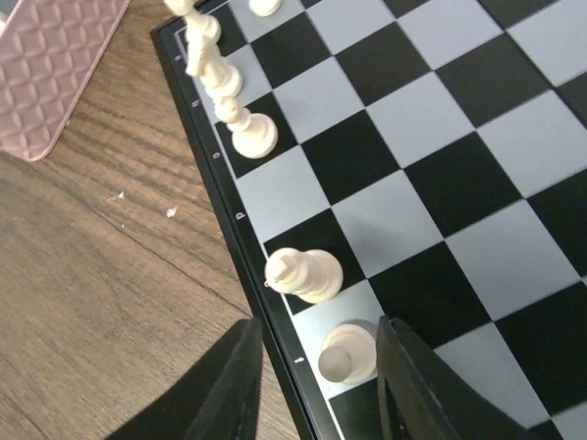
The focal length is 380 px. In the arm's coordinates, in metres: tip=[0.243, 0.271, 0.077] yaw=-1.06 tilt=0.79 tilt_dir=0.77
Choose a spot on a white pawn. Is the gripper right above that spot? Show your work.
White pawn: at (253, 139)
Where the gripper would land: (335, 340)
Error right in the image ≈ -0.037 m
Error up in the image ≈ 0.078 m
Image right, in the arm's axes = (cos(yaw), sin(yaw)) = (cos(-1.06), sin(-1.06)) = (0.489, -0.872)
Image up, in the arm's axes = (-sin(yaw), cos(yaw)) = (0.872, 0.489)
Move = error right × image right + error up × image up = -0.037 × (0.489, -0.872) + 0.078 × (0.872, 0.489) = (0.050, 0.070) m
Target = tip + move = (0.243, 0.271) + (0.050, 0.070) = (0.293, 0.341) m
Distance to move = √(0.050² + 0.070²) = 0.086 m
Lined up (within 0.02 m)? 0.086 ≥ 0.02, so no
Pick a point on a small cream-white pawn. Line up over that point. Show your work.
Small cream-white pawn: at (265, 2)
Where the gripper would land: (335, 340)
Error right in the image ≈ -0.035 m
Error up in the image ≈ 0.153 m
Image right, in the arm's axes = (cos(yaw), sin(yaw)) = (cos(-1.06), sin(-1.06)) = (0.489, -0.872)
Image up, in the arm's axes = (-sin(yaw), cos(yaw)) = (0.872, 0.489)
Move = error right × image right + error up × image up = -0.035 × (0.489, -0.872) + 0.153 × (0.872, 0.489) = (0.116, 0.105) m
Target = tip + move = (0.243, 0.271) + (0.116, 0.105) = (0.359, 0.376) m
Distance to move = √(0.116² + 0.105²) = 0.156 m
Lined up before the move (within 0.02 m)? 0.156 ≥ 0.02, so no
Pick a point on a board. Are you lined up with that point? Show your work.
Board: at (448, 105)
Where the gripper would land: (335, 340)
Error right in the image ≈ 0.043 m
Error up in the image ≈ 0.088 m
Image right, in the arm's axes = (cos(yaw), sin(yaw)) = (cos(-1.06), sin(-1.06)) = (0.489, -0.872)
Image up, in the arm's axes = (-sin(yaw), cos(yaw)) = (0.872, 0.489)
Move = error right × image right + error up × image up = 0.043 × (0.489, -0.872) + 0.088 × (0.872, 0.489) = (0.098, 0.006) m
Target = tip + move = (0.243, 0.271) + (0.098, 0.006) = (0.341, 0.277) m
Distance to move = √(0.098² + 0.006²) = 0.098 m
Lined up (within 0.02 m)? 0.098 ≥ 0.02, so no
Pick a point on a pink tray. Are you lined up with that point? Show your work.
Pink tray: at (64, 20)
Where the gripper would land: (335, 340)
Error right in the image ≈ -0.151 m
Error up in the image ≈ 0.164 m
Image right, in the arm's axes = (cos(yaw), sin(yaw)) = (cos(-1.06), sin(-1.06)) = (0.489, -0.872)
Image up, in the arm's axes = (-sin(yaw), cos(yaw)) = (0.872, 0.489)
Move = error right × image right + error up × image up = -0.151 × (0.489, -0.872) + 0.164 × (0.872, 0.489) = (0.069, 0.212) m
Target = tip + move = (0.243, 0.271) + (0.069, 0.212) = (0.312, 0.483) m
Distance to move = √(0.069² + 0.212²) = 0.223 m
Lined up (within 0.02 m)? 0.223 ≥ 0.02, so no
